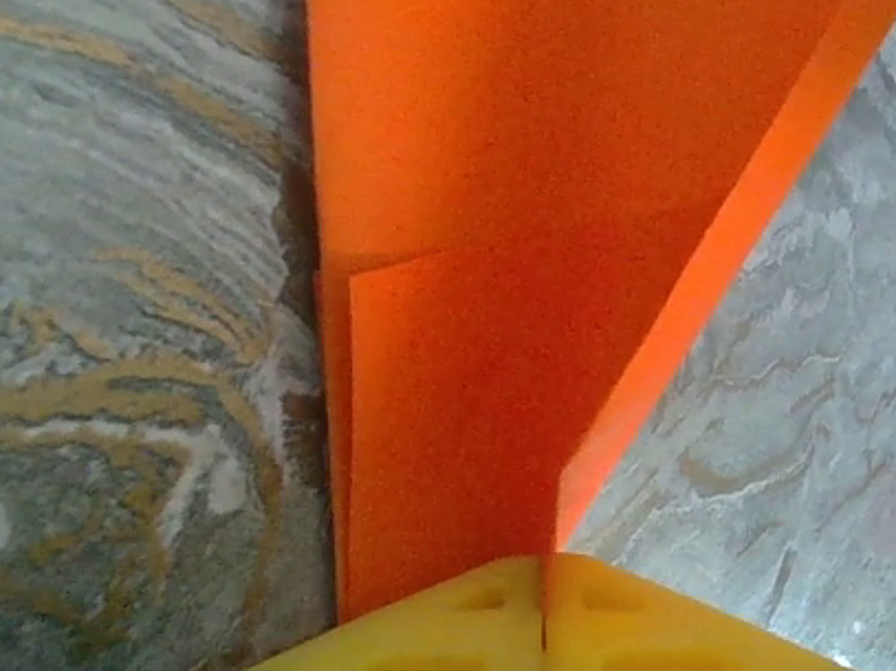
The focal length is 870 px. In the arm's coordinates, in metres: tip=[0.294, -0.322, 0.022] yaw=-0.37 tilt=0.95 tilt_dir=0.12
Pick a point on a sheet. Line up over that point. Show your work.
Sheet: pixel (538, 82)
Where the gripper would land: (489, 588)
Offset right in the picture ~ -0.008 m, after correcting for the viewing angle (in raw pixels, the point is right of the landing spot)
Offset up in the picture ~ 0.054 m
Picture right, in the arm's axes = (cos(yaw), sin(yaw)) = (cos(-0.37), sin(-0.37)) = (0.932, -0.362)
Picture up, in the arm's axes = (-sin(yaw), cos(yaw)) = (0.362, 0.932)
Move = offset right * picture right + offset up * picture up = -0.008 * (0.932, -0.362) + 0.054 * (0.362, 0.932) = (0.012, 0.053) m
Target = tip + move = (0.294, -0.322) + (0.012, 0.053) = (0.306, -0.269) m
Length of the move = sqrt(0.012**2 + 0.053**2) = 0.054 m
Lined up to begin with (within 0.02 m)? 0.054 >= 0.02, so no
